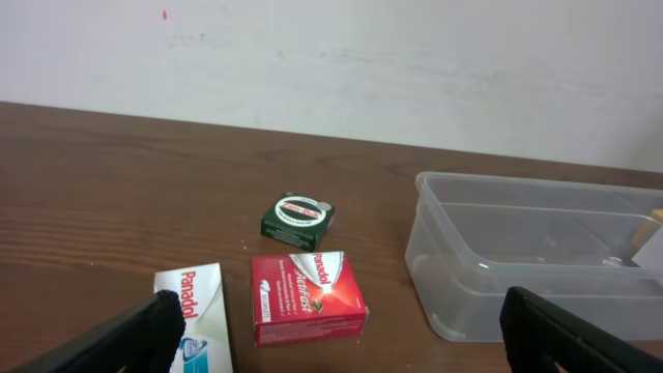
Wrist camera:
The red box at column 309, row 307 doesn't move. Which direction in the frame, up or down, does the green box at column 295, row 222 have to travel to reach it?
down
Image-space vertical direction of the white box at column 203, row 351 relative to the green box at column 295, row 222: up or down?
down
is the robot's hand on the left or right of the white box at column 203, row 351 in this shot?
right
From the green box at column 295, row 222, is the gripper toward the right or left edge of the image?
right
